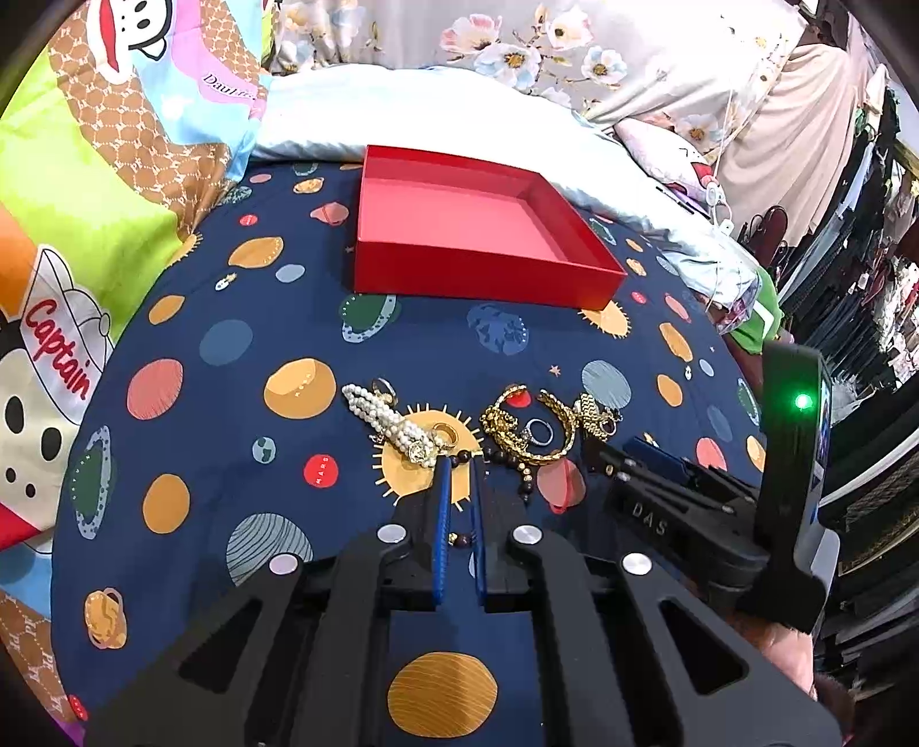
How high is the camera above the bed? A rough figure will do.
about 0.19 m

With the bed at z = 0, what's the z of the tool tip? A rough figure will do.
about 0.07 m

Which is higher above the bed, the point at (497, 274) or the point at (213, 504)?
the point at (497, 274)

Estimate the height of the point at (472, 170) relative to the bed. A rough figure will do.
about 0.03 m

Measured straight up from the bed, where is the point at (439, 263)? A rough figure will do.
about 0.04 m

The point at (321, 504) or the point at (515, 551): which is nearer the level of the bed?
the point at (321, 504)

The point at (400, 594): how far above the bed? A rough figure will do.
about 0.11 m

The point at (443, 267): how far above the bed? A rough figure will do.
about 0.03 m

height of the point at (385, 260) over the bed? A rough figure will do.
about 0.03 m

